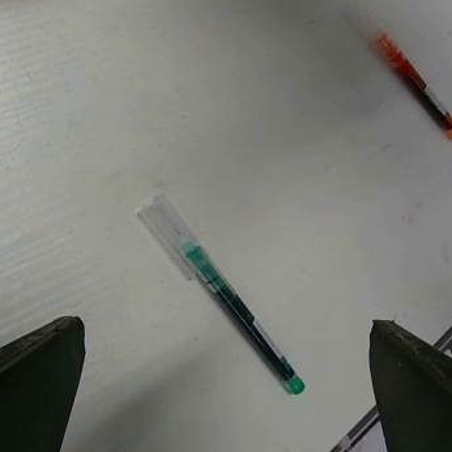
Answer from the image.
> The green-ended marker at (157, 214): left or right of the hand?
left
> How far must the jaws travel forward to reach the level of the green-ended marker at (157, 214) in inches?
3.7 inches
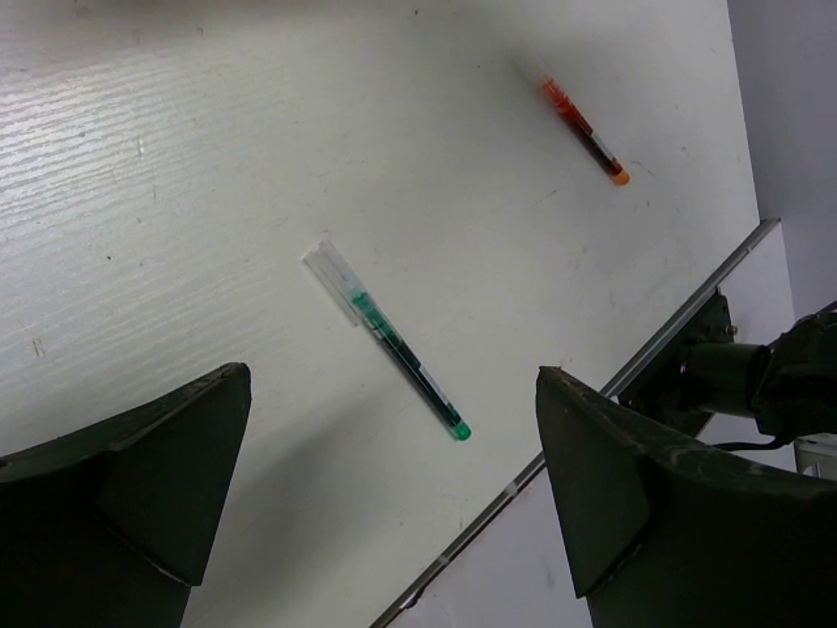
> The green-ended marker at (323, 261): left or right of the hand?
left
> How far must the jaws travel forward to reach the level of the green-ended marker at (323, 261) in inches?
3.7 inches
